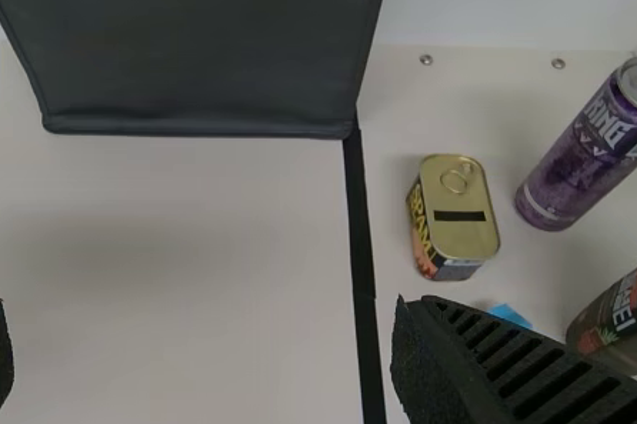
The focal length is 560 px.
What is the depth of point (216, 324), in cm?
46.2
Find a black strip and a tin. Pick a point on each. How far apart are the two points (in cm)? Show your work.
Black strip: pixel (353, 164), depth ≈ 53.3 cm
Tin: pixel (456, 229), depth ≈ 45.1 cm
Difference in the image plane ≈ 9.5 cm
Depth difference = 53.3 - 45.1 = 8.2 cm
Straight-line distance = √(difference in the image plane² + depth difference²) = √(9.5² + 8.2²) = 12.5 cm
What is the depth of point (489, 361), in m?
0.09
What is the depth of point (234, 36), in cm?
44.2
